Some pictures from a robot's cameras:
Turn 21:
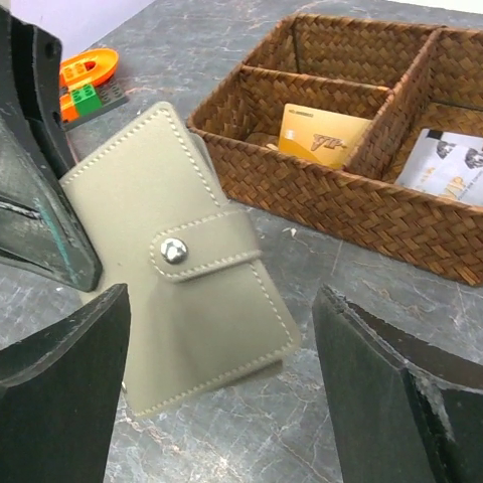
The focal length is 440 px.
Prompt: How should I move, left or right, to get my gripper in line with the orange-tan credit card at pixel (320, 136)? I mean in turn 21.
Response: Right.

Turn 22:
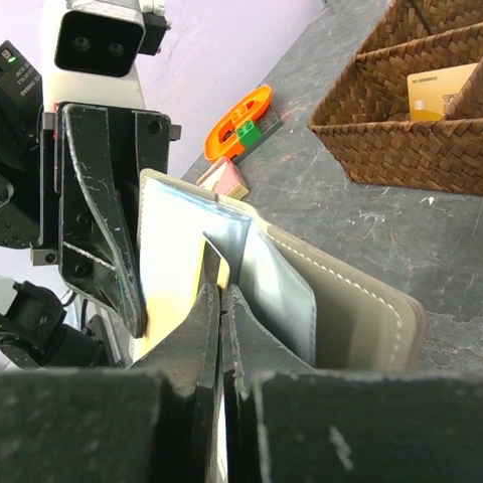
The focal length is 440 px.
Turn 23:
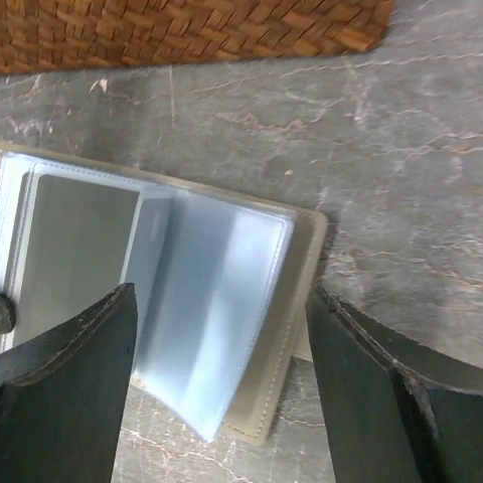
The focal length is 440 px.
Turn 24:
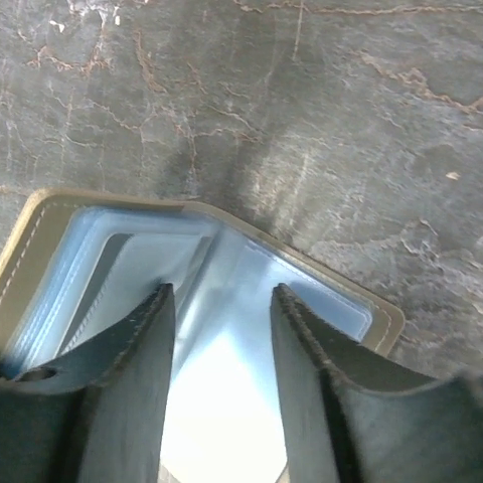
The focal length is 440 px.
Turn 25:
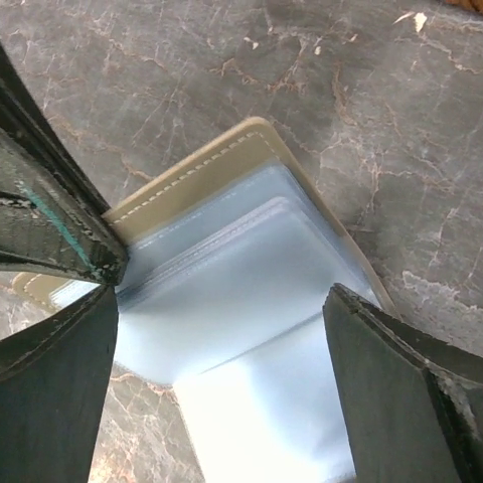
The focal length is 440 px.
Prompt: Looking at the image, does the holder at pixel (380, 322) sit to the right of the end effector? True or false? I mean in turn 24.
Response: True.

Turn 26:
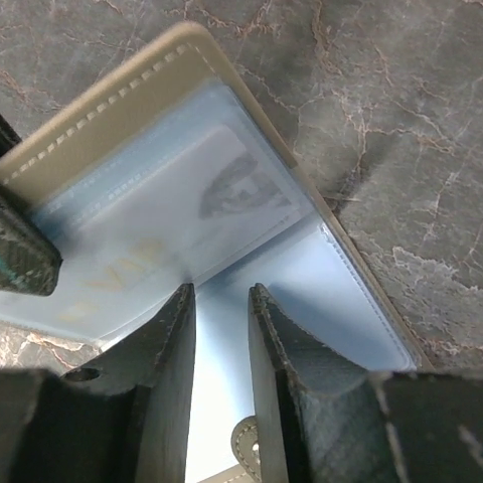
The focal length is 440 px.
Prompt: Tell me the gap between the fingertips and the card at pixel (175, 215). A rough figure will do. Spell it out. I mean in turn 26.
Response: Four centimetres.

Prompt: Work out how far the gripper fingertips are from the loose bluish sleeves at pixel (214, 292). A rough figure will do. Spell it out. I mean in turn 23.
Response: Four centimetres.

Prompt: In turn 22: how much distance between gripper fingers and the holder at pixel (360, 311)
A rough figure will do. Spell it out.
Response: Six centimetres.

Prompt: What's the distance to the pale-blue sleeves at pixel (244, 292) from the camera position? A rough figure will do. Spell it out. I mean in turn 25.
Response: Fifteen centimetres.

